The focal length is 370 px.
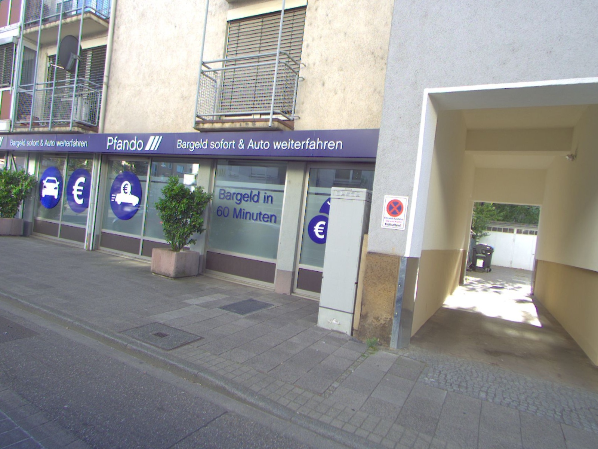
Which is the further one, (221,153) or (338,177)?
(338,177)

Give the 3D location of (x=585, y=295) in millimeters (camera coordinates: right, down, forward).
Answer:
(4702, 1112, 6034)

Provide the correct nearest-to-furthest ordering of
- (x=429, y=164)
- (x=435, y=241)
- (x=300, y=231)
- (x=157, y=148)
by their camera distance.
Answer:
1. (x=429, y=164)
2. (x=435, y=241)
3. (x=300, y=231)
4. (x=157, y=148)

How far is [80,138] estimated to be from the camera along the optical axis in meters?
9.34

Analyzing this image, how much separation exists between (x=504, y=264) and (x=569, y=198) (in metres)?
20.6

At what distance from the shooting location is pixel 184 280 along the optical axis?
23.9ft

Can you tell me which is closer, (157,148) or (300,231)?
(300,231)

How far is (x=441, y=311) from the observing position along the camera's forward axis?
24.8ft

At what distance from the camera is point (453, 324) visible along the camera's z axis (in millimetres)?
6420

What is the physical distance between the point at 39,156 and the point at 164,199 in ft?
21.7

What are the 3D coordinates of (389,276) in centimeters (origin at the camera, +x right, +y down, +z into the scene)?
(112, 62, 457)

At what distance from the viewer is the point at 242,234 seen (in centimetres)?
772

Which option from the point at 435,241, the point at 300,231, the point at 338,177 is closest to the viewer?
the point at 435,241

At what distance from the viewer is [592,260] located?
564 centimetres

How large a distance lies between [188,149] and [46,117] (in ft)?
21.3

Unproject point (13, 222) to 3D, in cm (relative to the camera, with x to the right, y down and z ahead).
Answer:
(-831, -6, 1070)

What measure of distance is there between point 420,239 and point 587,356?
127 inches

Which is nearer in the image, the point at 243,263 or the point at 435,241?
the point at 435,241

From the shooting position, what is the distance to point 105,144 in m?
8.85

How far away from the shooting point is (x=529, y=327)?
270 inches

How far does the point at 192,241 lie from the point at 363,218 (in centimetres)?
417

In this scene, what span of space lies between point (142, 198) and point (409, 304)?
705 centimetres

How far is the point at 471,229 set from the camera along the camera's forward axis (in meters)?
13.8
